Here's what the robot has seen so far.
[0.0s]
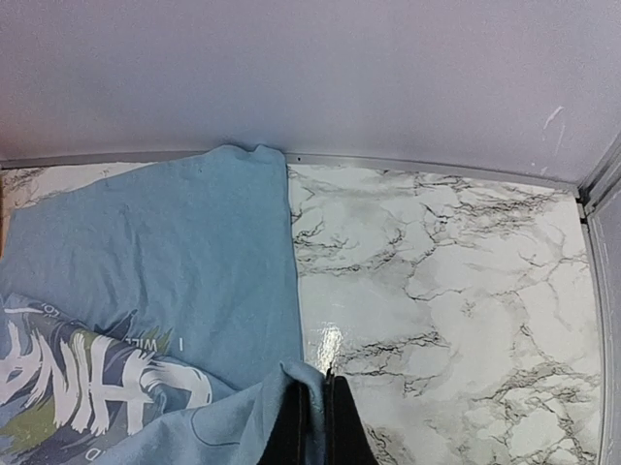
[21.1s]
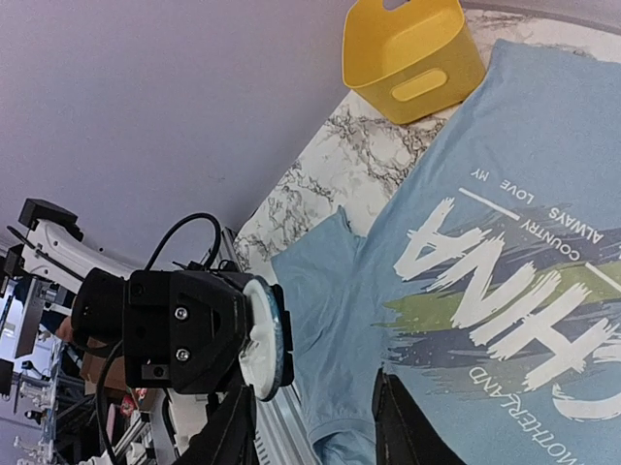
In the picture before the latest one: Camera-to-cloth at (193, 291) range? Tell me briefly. 12 in, roughly.
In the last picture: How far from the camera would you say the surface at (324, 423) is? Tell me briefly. It's 14 in away.
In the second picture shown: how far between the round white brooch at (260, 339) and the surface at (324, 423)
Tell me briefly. ~13 in
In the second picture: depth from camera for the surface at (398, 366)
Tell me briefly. The camera is 14 in from the surface at (398, 366).
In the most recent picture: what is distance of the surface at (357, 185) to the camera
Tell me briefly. The camera is 21 in from the surface at (357, 185).
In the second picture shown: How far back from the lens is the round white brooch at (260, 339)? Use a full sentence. The camera is 4 in from the round white brooch at (260, 339).
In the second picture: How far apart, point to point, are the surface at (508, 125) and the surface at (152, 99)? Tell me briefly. Straight line: 24 in.
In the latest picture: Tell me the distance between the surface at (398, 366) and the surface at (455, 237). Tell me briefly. The distance is about 7 in.
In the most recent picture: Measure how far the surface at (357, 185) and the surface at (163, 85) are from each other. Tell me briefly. Somewhere around 16 in.
